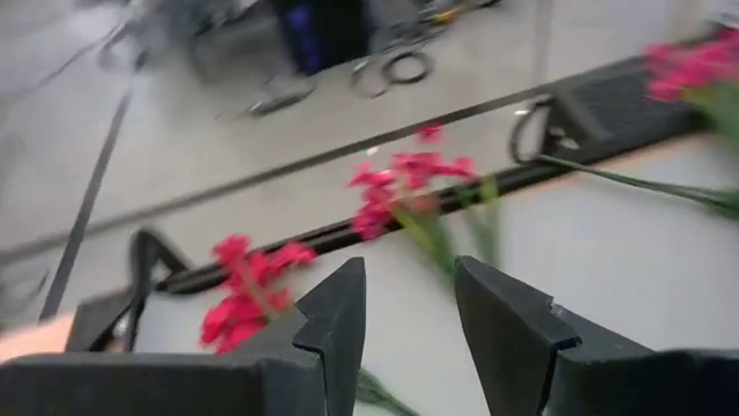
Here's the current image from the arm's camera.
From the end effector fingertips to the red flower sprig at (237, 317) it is 27cm.
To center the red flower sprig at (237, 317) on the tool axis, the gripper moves 13cm left and 15cm down.
